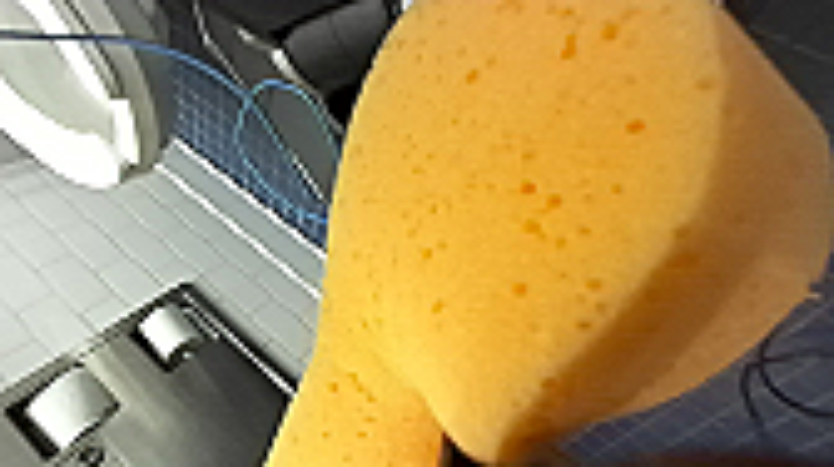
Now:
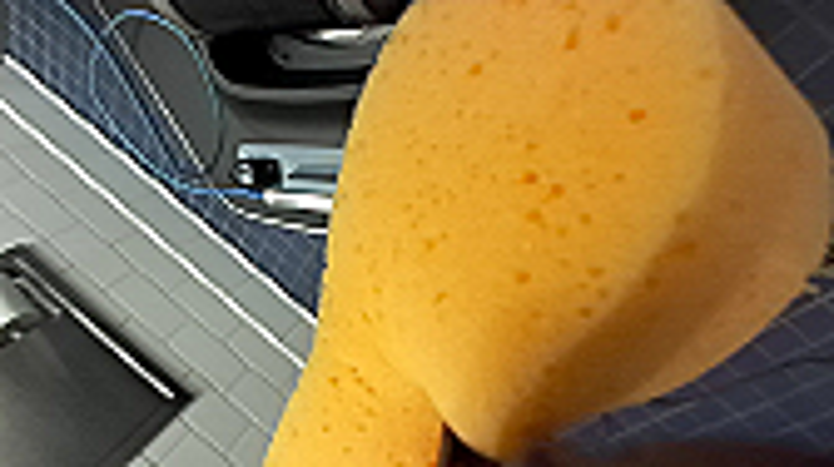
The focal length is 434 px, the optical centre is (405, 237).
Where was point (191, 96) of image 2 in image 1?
[313, 146]
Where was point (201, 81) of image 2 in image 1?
[320, 132]
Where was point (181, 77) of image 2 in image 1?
[305, 130]
